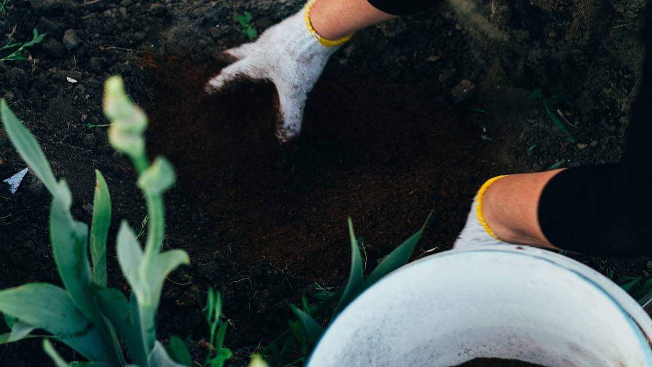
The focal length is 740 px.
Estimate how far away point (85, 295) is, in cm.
74.8
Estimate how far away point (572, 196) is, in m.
0.860
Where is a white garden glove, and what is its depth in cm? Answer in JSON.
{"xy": [477, 224], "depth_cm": 100.6}
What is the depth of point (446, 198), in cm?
116.1
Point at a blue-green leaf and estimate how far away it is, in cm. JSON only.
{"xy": [73, 256], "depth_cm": 73.4}
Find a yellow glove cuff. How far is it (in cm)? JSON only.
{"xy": [480, 205], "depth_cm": 99.9}
